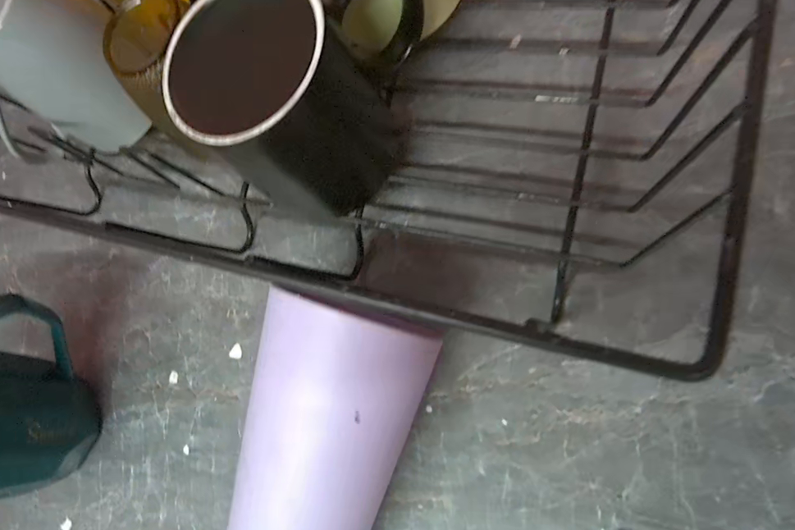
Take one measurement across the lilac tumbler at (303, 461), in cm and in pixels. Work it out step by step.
Physical size ≈ 6.8 cm
Edges: (242, 445), (388, 484)
Size in the image = sqrt((388 - 242)^2 + (484 - 445)^2) = 151 px
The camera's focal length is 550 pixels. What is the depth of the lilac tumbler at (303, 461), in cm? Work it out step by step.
Distance from the camera = focal length * physical size / size in the image = 550 * 6.8 / 151 = 24.8 cm
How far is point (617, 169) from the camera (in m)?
0.284
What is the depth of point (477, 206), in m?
0.307
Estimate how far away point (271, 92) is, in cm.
22.5
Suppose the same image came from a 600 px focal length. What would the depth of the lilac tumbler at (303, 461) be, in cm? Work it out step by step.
Distance from the camera = focal length * physical size / size in the image = 600 * 6.8 / 151 = 27.0 cm
